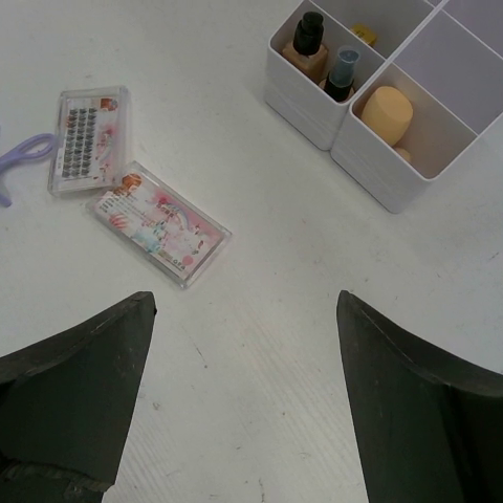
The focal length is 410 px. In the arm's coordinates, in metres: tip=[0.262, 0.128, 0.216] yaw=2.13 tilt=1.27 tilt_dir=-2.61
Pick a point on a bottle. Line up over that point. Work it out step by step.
Bottle: at (305, 51)
Where the gripper would land: (230, 367)
Gap right in the picture ≈ 0.053 m
Gap up in the picture ≈ 0.255 m
Picture right, in the arm's axes = (cos(yaw), sin(yaw)) = (cos(2.13), sin(2.13)) = (-0.531, 0.848)
Picture up, in the arm's axes = (-sin(yaw), cos(yaw)) = (-0.848, -0.531)
Move = gap right × picture right + gap up × picture up = 0.053 × (-0.531, 0.848) + 0.255 × (-0.848, -0.531) = (-0.244, -0.090) m
Target = tip + move = (0.262, 0.128) + (-0.244, -0.090) = (0.018, 0.038) m
Distance to move = √((-0.244)² + (-0.090)²) = 0.260 m
Already lined up (within 0.02 m)? 0.260 ≥ 0.02, so no
